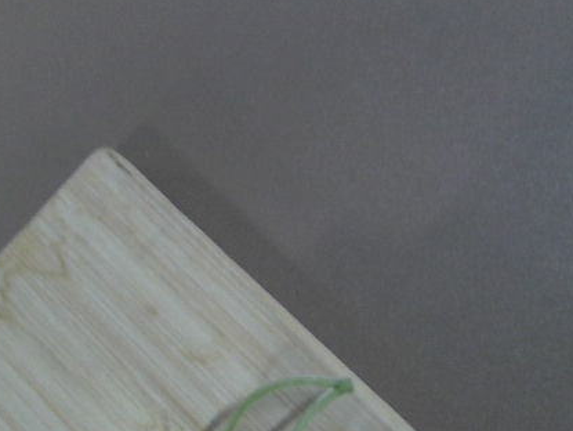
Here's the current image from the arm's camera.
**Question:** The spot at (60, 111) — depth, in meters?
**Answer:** Maybe 0.210 m.

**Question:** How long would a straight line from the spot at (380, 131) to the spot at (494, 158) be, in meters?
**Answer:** Around 0.035 m, point to point.

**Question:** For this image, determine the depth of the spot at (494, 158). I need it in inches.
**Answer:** Depth: 7.6 in.

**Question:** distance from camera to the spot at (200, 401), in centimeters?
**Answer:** 17.0 cm, roughly.

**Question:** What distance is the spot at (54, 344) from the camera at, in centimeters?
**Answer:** It's 17.7 cm away.

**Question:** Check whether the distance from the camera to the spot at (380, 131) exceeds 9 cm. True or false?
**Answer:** True

